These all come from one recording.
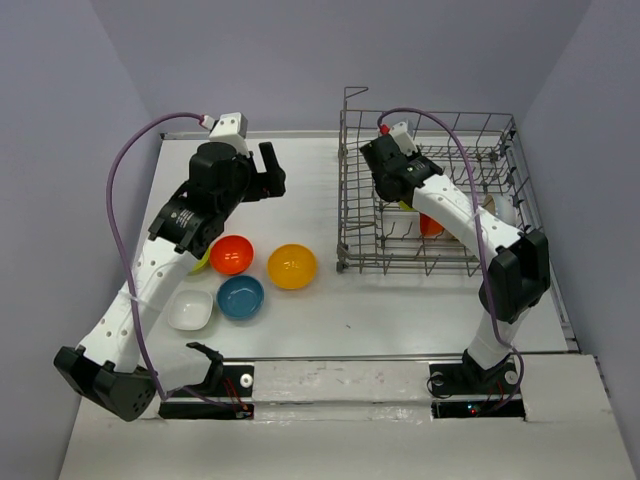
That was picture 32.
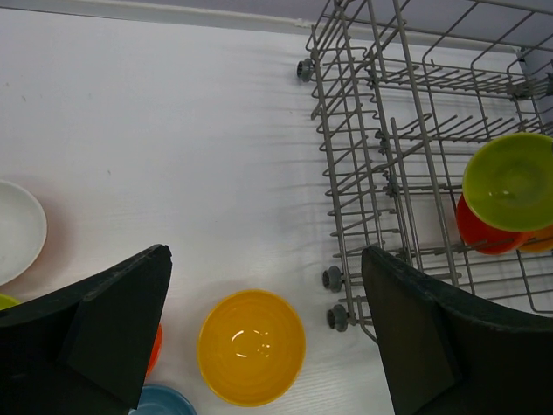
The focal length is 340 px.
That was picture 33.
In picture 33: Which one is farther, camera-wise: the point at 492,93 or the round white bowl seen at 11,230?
the point at 492,93
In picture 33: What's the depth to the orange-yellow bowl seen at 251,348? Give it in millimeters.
approximately 411 millimetres
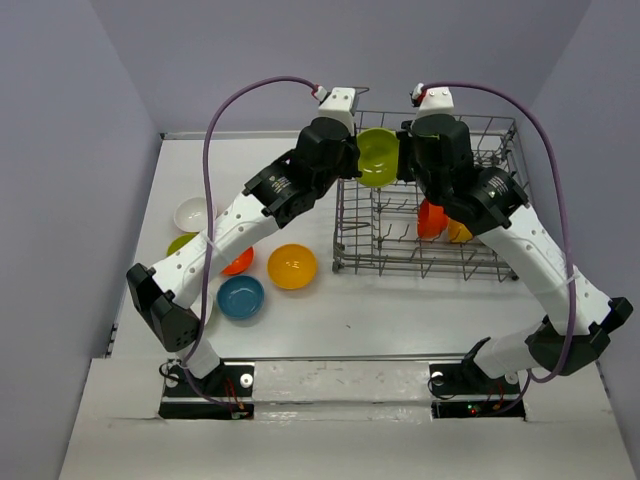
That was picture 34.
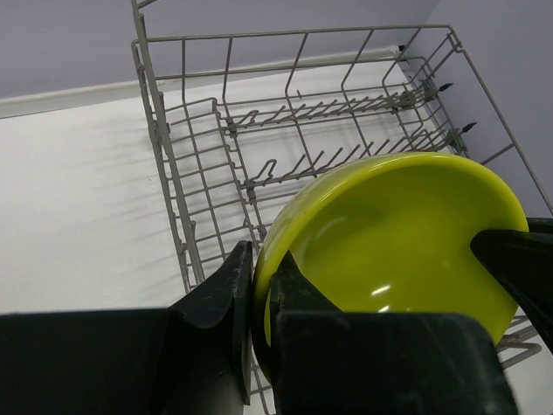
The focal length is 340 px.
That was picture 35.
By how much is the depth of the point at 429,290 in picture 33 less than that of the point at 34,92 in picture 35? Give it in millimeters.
431 millimetres
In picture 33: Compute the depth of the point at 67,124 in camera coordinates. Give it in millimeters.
approximately 446 millimetres
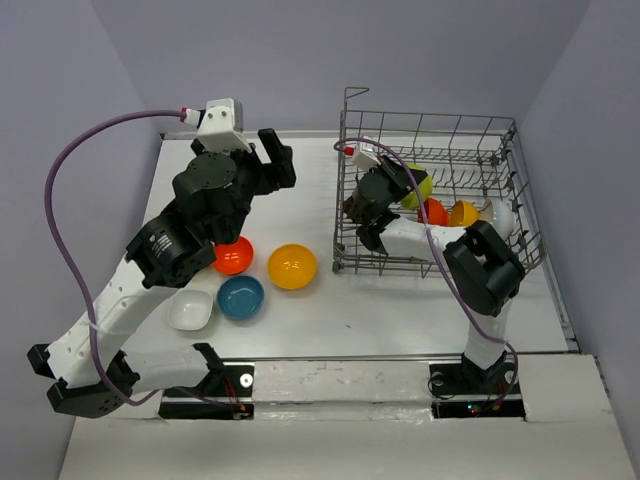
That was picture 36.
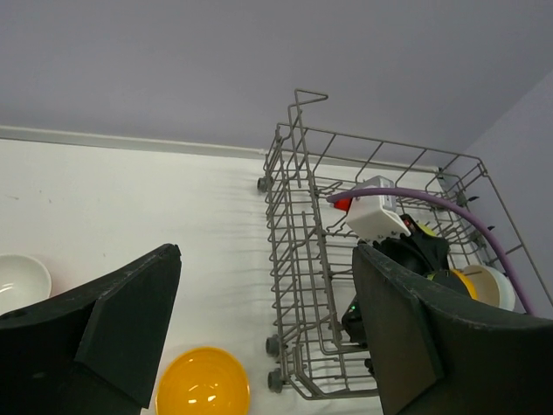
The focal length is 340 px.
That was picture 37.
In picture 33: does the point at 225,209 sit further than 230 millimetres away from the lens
yes
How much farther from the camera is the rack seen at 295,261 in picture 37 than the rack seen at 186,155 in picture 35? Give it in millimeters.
137 millimetres
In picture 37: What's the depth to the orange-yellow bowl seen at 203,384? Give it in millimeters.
approximately 478 millimetres
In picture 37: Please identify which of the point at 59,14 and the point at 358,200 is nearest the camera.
the point at 358,200
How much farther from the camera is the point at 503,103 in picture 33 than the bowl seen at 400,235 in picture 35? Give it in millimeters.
471 millimetres
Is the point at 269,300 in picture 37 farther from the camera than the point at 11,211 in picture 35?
yes
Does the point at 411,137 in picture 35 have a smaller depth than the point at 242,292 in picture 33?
no
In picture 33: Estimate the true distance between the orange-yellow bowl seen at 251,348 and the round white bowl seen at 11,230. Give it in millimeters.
approximately 305 millimetres
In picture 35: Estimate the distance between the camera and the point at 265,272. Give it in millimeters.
approximately 106 millimetres
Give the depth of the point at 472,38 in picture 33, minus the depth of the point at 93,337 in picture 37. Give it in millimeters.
536 millimetres
